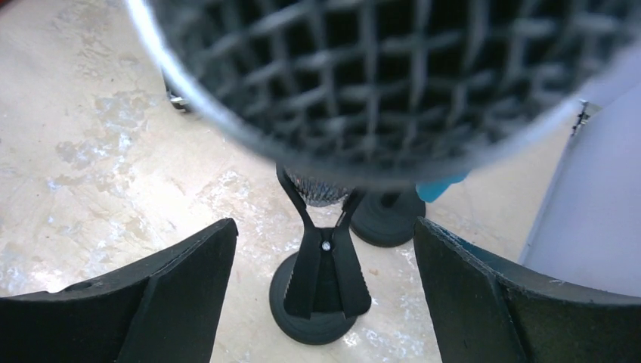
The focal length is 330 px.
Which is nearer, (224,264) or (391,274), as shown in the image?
(224,264)

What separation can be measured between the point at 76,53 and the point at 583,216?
764 mm

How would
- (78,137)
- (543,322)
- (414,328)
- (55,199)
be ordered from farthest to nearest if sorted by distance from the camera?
(78,137) > (55,199) > (414,328) > (543,322)

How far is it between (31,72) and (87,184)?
22.5 cm

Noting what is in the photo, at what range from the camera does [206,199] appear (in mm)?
431

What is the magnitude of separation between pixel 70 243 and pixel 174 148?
0.560 feet

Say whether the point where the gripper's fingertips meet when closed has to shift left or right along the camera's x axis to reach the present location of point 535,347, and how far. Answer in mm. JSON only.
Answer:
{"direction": "right", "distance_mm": 45}

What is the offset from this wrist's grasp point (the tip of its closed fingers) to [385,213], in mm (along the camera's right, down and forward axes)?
(77, 9, 274)

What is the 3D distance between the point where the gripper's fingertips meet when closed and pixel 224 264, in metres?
0.043

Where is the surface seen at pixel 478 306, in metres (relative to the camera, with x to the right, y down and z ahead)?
(0.042, 0.034, 0.091)

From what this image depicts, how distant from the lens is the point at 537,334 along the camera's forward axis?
0.218 ft

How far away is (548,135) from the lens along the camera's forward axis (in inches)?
20.00

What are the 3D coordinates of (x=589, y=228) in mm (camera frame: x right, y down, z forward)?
(309, 50, 381)

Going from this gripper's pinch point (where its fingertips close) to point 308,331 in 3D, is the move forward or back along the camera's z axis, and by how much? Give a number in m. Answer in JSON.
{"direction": "forward", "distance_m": 0.215}

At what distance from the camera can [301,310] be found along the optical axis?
0.449 feet

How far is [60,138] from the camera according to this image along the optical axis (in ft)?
1.485

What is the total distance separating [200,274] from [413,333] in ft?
1.120

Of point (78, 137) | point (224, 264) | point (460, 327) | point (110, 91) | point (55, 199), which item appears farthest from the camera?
point (110, 91)

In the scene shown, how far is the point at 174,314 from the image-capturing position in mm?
88

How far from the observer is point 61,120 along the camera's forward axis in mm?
464

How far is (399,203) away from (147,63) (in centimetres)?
44.4

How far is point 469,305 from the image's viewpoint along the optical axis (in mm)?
97

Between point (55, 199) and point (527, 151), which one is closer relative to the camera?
point (55, 199)

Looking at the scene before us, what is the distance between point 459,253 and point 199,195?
1.267 ft

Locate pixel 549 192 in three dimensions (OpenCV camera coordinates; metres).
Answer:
(0.324, 0.009, 0.472)

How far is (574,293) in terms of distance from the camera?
7.3 centimetres

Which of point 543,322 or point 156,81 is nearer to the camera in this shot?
point 543,322
